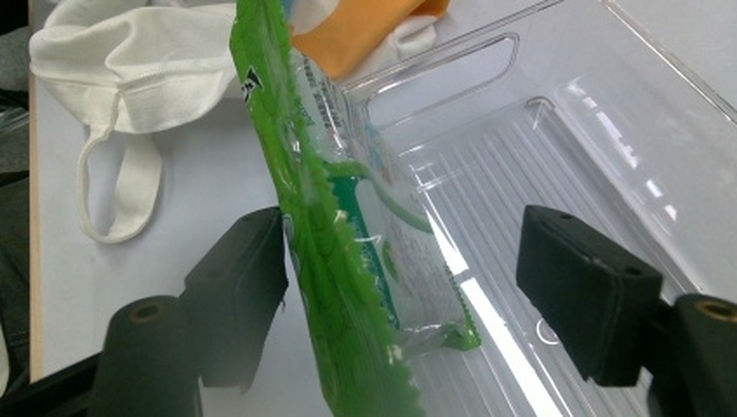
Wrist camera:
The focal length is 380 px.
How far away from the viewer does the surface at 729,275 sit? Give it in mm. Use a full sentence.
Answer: In this image, the depth of the surface at 729,275 is roughly 188 millimeters.
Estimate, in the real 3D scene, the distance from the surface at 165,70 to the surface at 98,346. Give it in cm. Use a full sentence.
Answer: In the real scene, the surface at 165,70 and the surface at 98,346 are separated by 17.0 centimeters, point to point.
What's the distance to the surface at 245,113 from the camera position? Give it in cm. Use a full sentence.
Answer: The distance from the camera to the surface at 245,113 is 27.8 centimeters.
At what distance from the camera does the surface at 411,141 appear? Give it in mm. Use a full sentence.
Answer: The surface at 411,141 lies at roughly 245 millimeters from the camera.
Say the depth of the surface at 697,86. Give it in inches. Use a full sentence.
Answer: The surface at 697,86 lies at roughly 9.1 inches from the camera.
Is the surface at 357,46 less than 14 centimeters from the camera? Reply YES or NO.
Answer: NO
